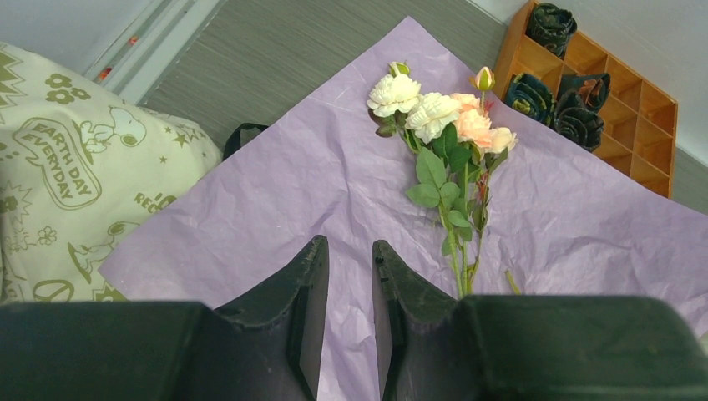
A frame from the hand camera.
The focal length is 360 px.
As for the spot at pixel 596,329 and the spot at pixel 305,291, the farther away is the spot at pixel 305,291.
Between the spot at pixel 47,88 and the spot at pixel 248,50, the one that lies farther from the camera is the spot at pixel 248,50.
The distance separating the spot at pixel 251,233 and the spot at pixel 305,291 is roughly 275 mm.
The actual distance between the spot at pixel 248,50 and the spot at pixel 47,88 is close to 244 mm.
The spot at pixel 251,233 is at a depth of 349 mm.
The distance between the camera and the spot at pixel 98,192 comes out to 275 mm.
